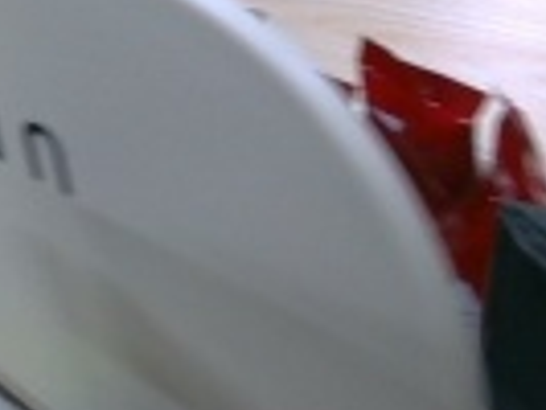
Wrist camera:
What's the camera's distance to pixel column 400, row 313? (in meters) 0.08 meters
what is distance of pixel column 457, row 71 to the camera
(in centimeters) 41 centimeters
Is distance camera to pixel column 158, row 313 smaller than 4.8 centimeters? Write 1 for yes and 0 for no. 0
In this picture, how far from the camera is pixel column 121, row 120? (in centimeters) 9 centimeters
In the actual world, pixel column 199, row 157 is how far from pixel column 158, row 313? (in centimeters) 3 centimeters
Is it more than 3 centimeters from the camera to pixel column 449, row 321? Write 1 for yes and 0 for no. 1
